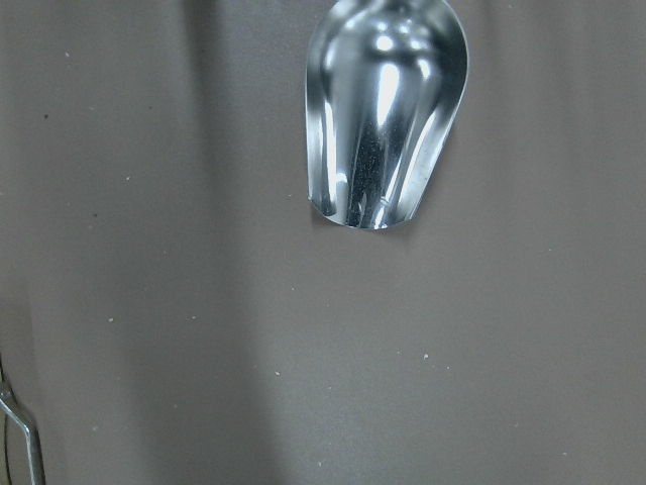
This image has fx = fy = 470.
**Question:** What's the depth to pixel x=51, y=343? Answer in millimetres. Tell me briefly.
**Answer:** Pixel x=51, y=343 sits 310 millimetres from the camera.

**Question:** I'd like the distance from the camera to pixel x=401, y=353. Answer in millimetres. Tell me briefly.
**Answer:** The z-distance from the camera to pixel x=401, y=353 is 315 millimetres.

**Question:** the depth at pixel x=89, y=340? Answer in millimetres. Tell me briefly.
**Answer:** Pixel x=89, y=340 has a depth from the camera of 311 millimetres.

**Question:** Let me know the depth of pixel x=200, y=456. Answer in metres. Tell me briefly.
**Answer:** In this image, the depth of pixel x=200, y=456 is roughly 0.314 metres.

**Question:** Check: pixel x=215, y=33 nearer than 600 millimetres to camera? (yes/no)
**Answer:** Yes

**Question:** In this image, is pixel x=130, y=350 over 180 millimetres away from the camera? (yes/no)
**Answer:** Yes

